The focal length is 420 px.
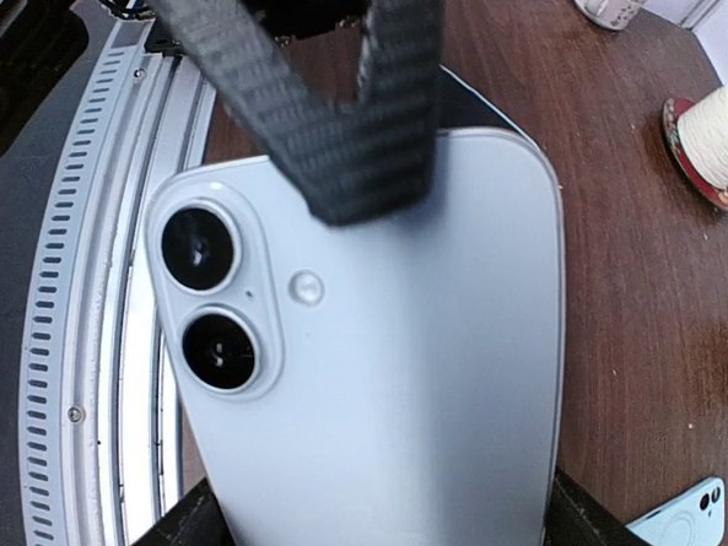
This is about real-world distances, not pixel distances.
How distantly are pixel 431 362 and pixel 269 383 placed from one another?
0.027 metres

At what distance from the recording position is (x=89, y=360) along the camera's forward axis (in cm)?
23.4

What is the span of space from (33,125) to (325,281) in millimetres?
377

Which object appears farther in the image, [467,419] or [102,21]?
[102,21]

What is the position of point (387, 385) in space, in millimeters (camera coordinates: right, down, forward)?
(4, 19, 67)

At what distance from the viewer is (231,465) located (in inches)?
2.87

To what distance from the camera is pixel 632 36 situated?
0.423m

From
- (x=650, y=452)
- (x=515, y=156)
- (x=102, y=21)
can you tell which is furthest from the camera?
(x=102, y=21)

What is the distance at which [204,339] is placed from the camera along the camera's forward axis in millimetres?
66

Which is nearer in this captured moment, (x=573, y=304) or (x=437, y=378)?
(x=437, y=378)

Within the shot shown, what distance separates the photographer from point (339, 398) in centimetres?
6.8

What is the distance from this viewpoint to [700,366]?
29.4cm

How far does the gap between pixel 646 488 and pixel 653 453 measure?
0.102ft

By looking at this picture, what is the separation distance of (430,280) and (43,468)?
30.2 cm

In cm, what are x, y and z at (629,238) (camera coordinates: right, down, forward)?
(23.6, -3.1, 31.8)

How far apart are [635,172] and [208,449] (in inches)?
16.70

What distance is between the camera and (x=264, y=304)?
0.066m

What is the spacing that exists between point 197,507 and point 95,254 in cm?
24.8

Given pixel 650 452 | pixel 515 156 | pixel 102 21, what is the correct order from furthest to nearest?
pixel 102 21, pixel 650 452, pixel 515 156

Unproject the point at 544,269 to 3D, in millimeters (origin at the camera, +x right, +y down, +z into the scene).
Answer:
(29, -1, 64)

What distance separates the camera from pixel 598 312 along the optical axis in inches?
11.54

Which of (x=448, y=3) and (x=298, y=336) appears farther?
(x=448, y=3)

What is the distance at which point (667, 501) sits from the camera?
0.834 ft
